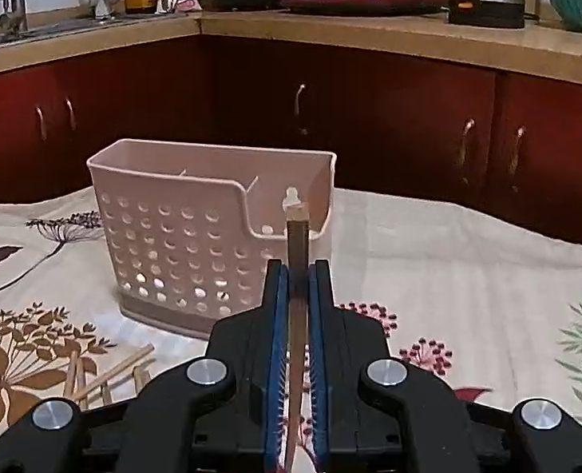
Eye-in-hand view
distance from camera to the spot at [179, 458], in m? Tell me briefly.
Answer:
In camera coordinates, the spot at [179, 458] has a depth of 0.060 m.
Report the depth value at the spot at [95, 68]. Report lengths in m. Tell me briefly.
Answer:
The distance from the camera to the spot at [95, 68] is 0.921 m.
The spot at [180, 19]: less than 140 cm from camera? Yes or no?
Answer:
yes
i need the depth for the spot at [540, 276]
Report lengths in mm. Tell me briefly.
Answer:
The spot at [540, 276] lies at roughly 451 mm from the camera.
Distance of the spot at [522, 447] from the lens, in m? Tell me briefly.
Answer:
The range from the camera to the spot at [522, 447] is 0.060 m.
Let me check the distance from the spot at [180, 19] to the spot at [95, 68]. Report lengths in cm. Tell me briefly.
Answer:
distance from the spot at [180, 19] to the spot at [95, 68] is roughly 23.6 cm
